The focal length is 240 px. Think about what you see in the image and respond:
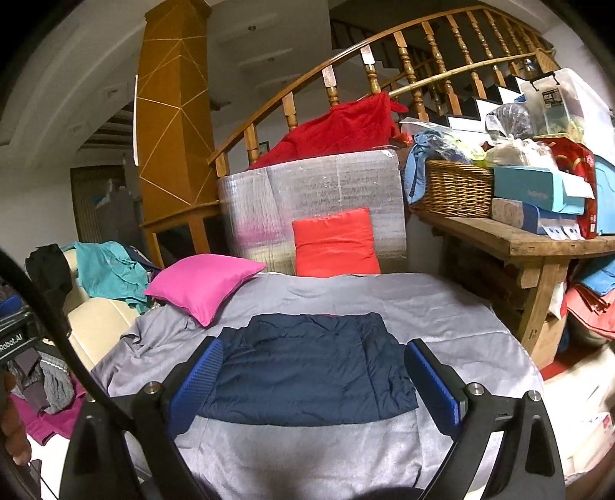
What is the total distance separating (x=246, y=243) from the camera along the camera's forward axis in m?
1.348

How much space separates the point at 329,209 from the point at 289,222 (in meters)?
0.231

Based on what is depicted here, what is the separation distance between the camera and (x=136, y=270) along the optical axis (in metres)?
0.913

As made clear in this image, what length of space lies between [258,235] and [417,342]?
1.298 m

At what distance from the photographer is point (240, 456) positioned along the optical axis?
0.315m

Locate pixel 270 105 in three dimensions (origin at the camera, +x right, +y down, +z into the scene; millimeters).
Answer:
(-238, -946, 1099)

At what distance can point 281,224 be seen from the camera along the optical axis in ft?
4.237

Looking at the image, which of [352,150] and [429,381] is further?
[352,150]

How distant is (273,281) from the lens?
0.985m

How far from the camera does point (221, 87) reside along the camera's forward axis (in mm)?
2783

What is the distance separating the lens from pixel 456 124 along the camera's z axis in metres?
0.983

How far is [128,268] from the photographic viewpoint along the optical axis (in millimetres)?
886

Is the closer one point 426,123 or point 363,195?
point 426,123

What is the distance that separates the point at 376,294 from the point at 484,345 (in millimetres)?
434

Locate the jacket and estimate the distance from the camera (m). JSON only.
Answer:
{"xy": [311, 365], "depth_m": 0.451}

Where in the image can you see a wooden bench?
(538, 239)

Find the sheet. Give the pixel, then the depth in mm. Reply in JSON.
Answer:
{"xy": [423, 308], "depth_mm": 678}

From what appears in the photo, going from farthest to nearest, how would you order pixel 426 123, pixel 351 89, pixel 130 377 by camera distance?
pixel 351 89
pixel 426 123
pixel 130 377

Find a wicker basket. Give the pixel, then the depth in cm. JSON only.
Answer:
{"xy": [454, 189], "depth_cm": 71.1}

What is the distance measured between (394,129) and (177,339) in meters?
1.373

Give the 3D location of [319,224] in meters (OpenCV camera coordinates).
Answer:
(0.039, -0.243, 1.207)
